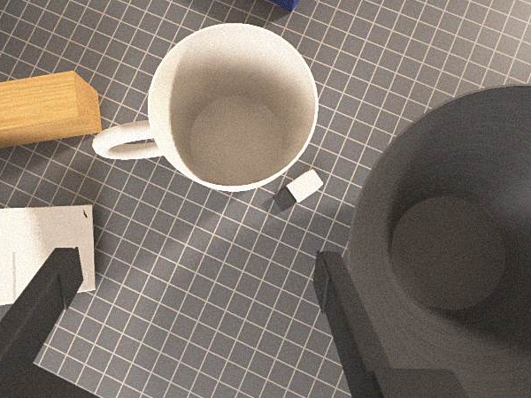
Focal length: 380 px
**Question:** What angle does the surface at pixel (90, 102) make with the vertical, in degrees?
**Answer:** 0°

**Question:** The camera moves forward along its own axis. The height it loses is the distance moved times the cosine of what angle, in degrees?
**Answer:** 4°

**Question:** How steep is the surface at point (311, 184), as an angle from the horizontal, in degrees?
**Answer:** 1°

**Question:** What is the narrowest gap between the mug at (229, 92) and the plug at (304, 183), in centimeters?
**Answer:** 1.2 centimeters

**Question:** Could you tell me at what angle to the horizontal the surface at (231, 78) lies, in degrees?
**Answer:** 83°

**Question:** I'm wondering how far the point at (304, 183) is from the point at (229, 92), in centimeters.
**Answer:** 8.3 centimeters

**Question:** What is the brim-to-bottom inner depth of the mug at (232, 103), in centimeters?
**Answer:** 8.6 centimeters

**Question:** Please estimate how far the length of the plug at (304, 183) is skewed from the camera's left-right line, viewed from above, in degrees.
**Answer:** 35°

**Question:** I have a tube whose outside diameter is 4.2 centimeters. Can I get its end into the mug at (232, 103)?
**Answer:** yes

